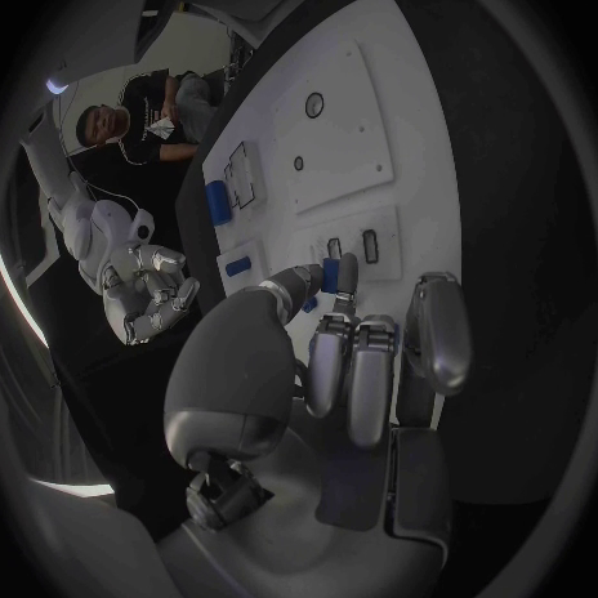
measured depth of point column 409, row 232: 12.5 centimeters.
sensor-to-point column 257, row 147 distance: 19.7 centimeters.
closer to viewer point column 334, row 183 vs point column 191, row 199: Point column 334, row 183.
